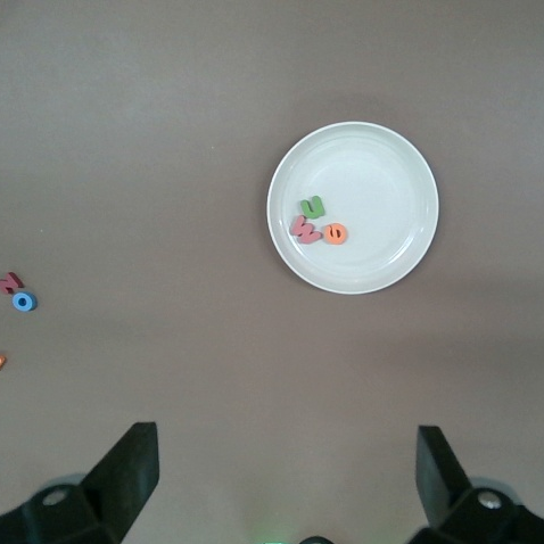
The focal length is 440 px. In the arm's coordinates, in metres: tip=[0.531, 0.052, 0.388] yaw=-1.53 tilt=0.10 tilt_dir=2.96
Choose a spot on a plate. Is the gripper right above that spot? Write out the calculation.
Plate: pixel (374, 184)
Spot straight below the gripper: (315, 257)
Gap right in the picture ≈ 0.072 m
Gap up in the picture ≈ 0.086 m
Picture right, in the arm's axes = (cos(yaw), sin(yaw)) = (cos(-1.53), sin(-1.53)) = (0.041, -0.999)
Picture up, in the arm's axes = (-sin(yaw), cos(yaw)) = (0.999, 0.041)
Move = gap right · picture right + gap up · picture up = 0.072 · (0.041, -0.999) + 0.086 · (0.999, 0.041) = (0.089, -0.068) m
Goal = tip + move = (0.531, 0.052) + (0.089, -0.068) = (0.620, -0.016) m
Length of the move = √(0.089² + (-0.068)²) = 0.112 m
Lined up (within 0.02 m)? 0.112 ≥ 0.02, so no
